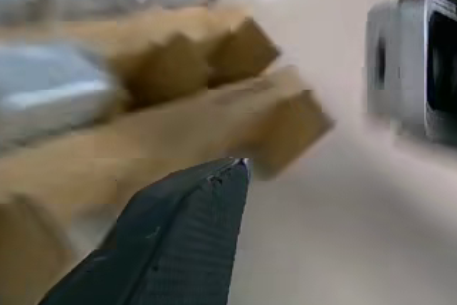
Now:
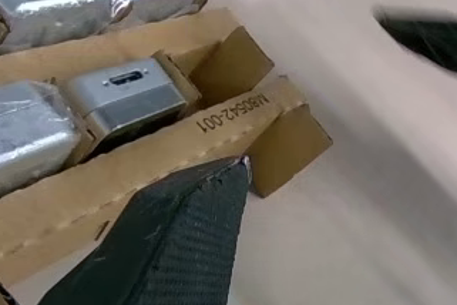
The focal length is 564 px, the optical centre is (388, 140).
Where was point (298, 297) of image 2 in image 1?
[301, 272]
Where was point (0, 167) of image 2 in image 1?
[37, 110]
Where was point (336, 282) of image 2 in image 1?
[338, 263]
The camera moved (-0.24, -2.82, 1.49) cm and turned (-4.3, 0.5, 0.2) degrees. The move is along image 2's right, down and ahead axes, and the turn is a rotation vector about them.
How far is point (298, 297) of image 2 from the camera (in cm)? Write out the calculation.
Same point in image 1: (301, 272)
Lens distortion: small
Corrected for the turn = (301, 272) rotated by (4.3, -0.5, -0.2) degrees = (298, 228)
Shift in y = 228 - 297 = -69 px
Pixels from centre = 228 - 140 = 88 px
Depth = (focal length × move down - pixels from centre × move ahead) / shift = (564 × (-2.82) - 88 × 1.49) / (-69) = (-1590.48 - 131.12) / (-69) = -1721.6 / (-69) = 25.0 cm
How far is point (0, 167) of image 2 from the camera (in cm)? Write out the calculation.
Same point in image 1: (37, 110)
Lens distortion: too large to triangulate
Depth by eye ≈ 15.0 cm
